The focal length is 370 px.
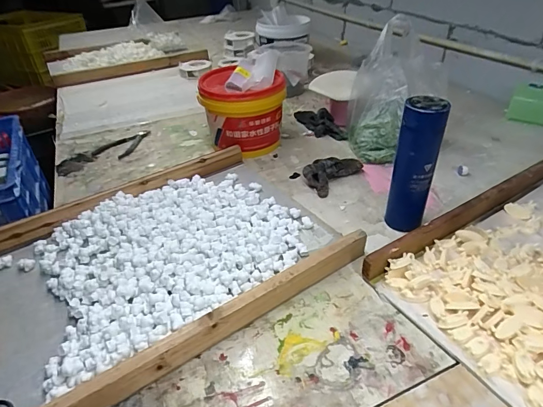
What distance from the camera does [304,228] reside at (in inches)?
25.94

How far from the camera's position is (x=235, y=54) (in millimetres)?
1439

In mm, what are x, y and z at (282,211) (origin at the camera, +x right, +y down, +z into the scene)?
(20, 15, 686)

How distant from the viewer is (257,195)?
2.400 ft

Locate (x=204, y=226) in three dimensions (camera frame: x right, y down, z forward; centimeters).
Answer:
(-11.6, 3.9, 63.8)

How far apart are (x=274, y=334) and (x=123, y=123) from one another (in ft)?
2.547

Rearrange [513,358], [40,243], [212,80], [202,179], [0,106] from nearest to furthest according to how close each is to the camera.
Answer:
[513,358] → [40,243] → [202,179] → [212,80] → [0,106]

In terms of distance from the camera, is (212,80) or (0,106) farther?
(0,106)

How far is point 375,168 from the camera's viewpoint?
2.754 ft

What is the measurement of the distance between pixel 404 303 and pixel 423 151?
230mm

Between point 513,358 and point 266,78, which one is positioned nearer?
point 513,358

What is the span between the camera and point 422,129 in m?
0.555

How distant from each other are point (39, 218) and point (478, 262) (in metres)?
0.727

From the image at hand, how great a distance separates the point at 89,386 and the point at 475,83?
1.248 m

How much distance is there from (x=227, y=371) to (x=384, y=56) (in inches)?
28.58

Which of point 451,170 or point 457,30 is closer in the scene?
point 451,170

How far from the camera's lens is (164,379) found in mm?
457

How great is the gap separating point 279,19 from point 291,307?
1.377 m

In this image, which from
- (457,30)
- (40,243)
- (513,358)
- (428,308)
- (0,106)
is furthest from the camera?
(0,106)

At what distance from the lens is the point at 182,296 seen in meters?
0.515

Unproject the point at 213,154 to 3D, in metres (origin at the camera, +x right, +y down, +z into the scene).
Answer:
(-0.129, -0.109, 0.830)

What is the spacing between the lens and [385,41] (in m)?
0.845

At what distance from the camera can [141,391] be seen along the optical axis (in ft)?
1.457
